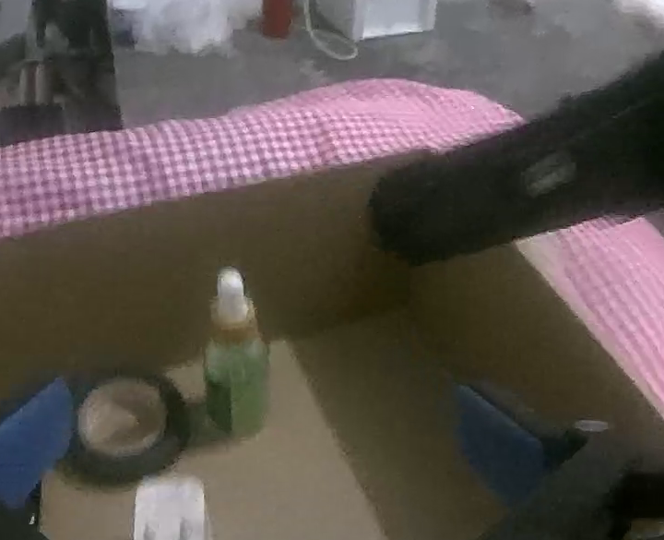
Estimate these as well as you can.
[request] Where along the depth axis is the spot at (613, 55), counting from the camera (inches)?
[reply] Approx. 73.5 in
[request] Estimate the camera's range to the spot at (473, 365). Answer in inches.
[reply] Approx. 13.9 in
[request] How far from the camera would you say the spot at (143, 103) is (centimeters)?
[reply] Approx. 147.9 cm
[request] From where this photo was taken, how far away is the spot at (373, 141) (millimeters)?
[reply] Approx. 531 mm
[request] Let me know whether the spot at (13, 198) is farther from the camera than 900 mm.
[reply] Nope
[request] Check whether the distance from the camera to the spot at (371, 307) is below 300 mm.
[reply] Nope
